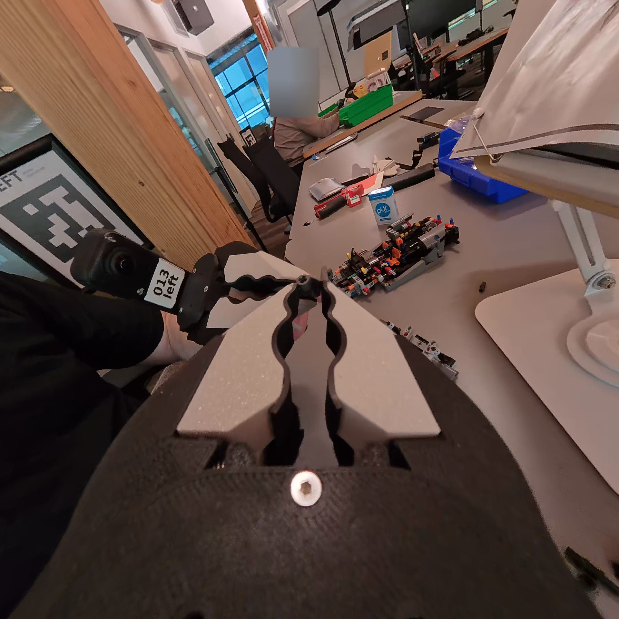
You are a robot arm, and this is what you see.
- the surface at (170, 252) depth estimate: 691 millimetres.
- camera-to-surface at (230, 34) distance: 4679 millimetres.
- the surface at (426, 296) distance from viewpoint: 373 millimetres.
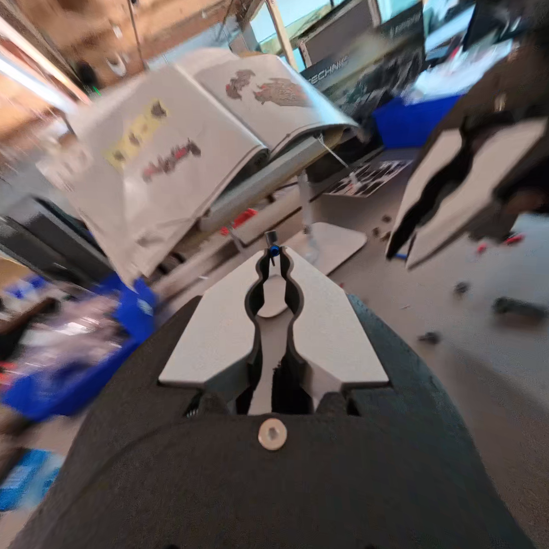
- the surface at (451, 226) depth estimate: 149 millimetres.
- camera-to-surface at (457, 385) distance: 191 millimetres.
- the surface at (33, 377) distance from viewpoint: 403 millimetres.
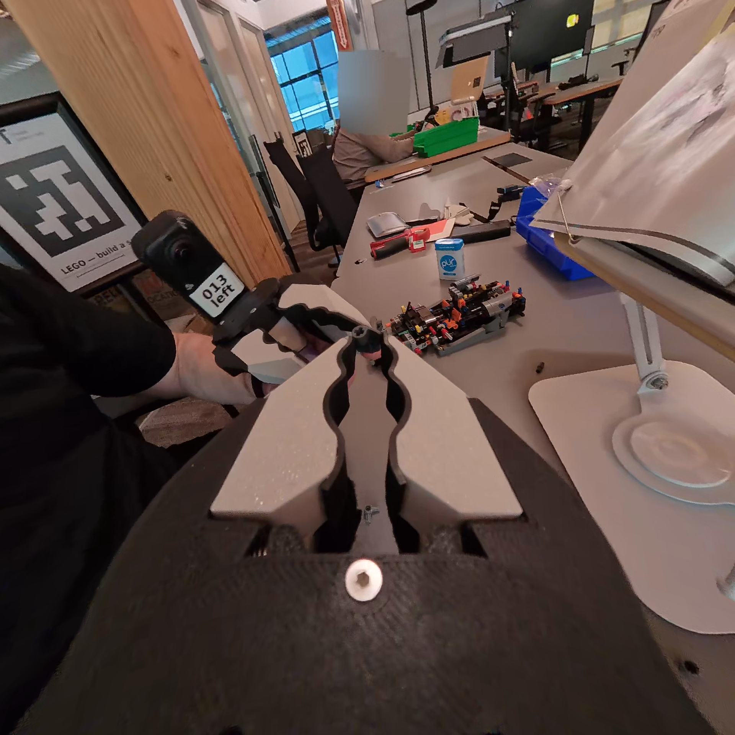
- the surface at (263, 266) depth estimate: 703 millimetres.
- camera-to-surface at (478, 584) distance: 49 millimetres.
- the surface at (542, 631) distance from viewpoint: 44 millimetres.
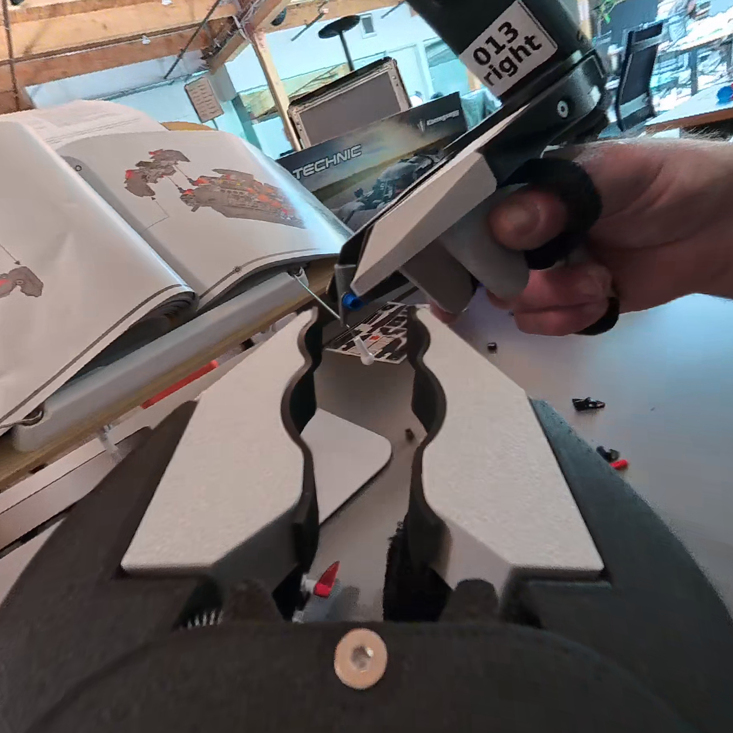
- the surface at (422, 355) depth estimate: 108 millimetres.
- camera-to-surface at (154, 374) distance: 276 millimetres.
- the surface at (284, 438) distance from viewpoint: 84 millimetres.
